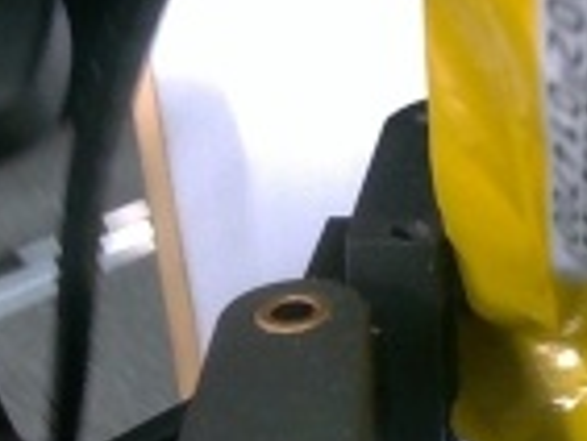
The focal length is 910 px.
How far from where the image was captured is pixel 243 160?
11.40 inches

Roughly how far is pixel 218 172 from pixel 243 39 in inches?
2.48

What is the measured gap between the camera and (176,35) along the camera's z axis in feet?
1.133

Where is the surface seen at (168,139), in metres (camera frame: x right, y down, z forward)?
(-0.038, -0.027, 0.310)

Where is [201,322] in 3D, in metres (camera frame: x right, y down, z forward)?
(-0.022, 0.026, 0.255)

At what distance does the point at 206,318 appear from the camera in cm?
25.4

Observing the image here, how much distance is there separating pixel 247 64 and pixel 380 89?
0.055 metres

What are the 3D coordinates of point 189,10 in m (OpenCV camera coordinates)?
(-0.038, -0.080, 0.353)

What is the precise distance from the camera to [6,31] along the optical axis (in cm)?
25.7

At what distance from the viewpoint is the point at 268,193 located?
27.7 centimetres

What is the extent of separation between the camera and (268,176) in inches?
11.08

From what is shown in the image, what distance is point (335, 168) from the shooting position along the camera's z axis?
0.893 ft

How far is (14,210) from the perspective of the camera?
1342 millimetres

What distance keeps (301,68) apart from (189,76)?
4.2 cm

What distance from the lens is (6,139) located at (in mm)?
242
